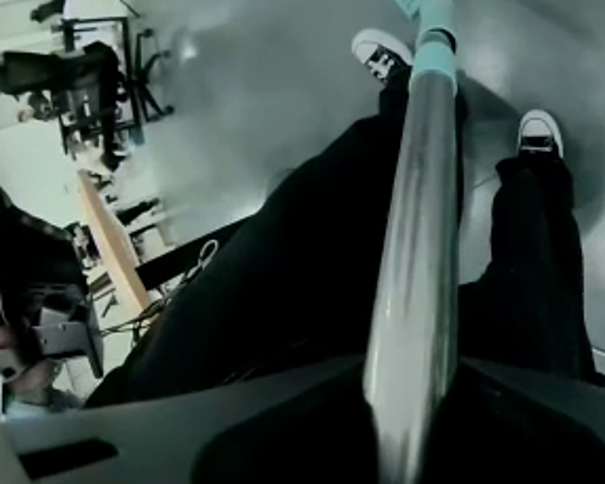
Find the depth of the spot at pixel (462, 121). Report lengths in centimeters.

roughly 69.5 centimeters

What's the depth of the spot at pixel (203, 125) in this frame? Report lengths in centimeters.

roughly 184.2 centimeters

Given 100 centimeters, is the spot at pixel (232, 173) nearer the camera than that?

no

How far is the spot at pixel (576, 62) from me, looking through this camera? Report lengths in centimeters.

roughly 42.8 centimeters

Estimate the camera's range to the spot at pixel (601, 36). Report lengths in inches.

roughly 14.3 inches

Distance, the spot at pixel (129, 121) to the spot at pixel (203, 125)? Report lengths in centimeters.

roughly 146.9 centimeters

